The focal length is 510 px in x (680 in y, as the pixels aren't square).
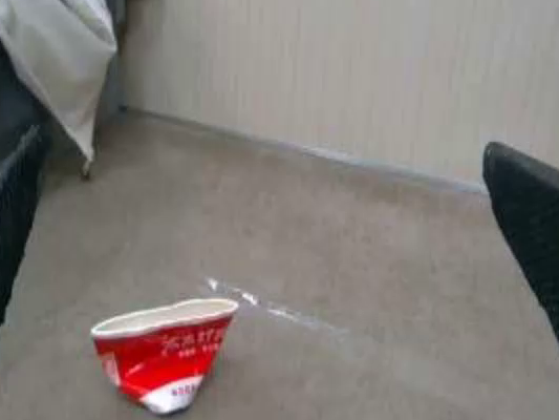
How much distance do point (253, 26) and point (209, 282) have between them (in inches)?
18.30

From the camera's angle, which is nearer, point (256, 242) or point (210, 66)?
point (256, 242)

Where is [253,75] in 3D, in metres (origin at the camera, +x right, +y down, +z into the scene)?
(-0.057, -0.210, 1.061)

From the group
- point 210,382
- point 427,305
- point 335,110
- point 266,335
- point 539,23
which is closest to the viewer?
point 210,382

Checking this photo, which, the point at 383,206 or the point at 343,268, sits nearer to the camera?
the point at 343,268

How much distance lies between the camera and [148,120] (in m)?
1.146

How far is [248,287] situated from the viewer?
0.732 m

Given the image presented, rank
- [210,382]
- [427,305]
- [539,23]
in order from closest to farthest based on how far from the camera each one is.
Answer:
[210,382] → [427,305] → [539,23]

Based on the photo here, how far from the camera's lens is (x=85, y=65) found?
810 mm

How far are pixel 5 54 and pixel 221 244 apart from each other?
38.9cm

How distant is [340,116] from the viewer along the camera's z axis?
1039 millimetres

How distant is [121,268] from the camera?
734 millimetres

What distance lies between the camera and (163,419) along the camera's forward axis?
549 millimetres

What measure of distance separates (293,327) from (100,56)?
0.465 metres

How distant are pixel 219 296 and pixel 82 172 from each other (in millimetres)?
395

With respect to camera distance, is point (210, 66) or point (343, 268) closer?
point (343, 268)

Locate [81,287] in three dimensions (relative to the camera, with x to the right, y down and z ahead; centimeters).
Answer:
(-27.7, 8.1, 69.6)

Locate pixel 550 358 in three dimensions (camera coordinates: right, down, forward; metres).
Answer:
(0.336, 0.138, 0.686)

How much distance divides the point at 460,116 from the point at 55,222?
2.410 feet

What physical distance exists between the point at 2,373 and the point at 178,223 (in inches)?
13.19

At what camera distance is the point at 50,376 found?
0.572 m

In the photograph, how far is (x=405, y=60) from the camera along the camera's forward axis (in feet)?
3.194

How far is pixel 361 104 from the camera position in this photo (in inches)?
40.21
